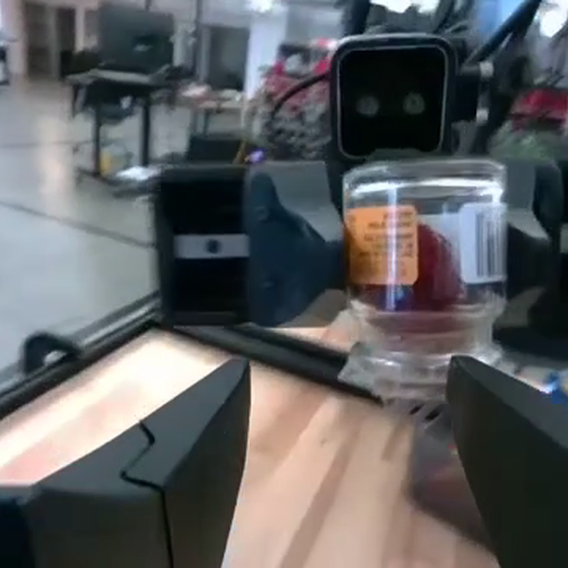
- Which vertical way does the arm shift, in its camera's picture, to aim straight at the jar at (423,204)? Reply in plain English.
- The answer is up.
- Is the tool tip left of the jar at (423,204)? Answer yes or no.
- Yes
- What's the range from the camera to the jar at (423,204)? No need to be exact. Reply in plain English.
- Roughly 12 cm from the viewpoint.
